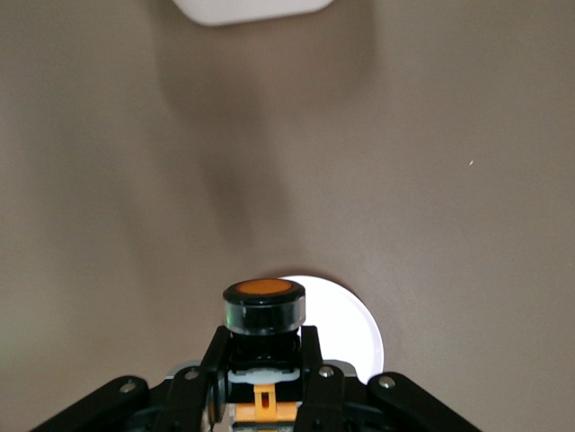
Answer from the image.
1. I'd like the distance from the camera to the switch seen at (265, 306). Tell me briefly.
Looking through the camera, the switch seen at (265, 306) is about 13.4 centimeters away.
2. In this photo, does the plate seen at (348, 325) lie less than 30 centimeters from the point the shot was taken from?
no
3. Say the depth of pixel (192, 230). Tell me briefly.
Pixel (192, 230) is at a depth of 41.3 centimeters.
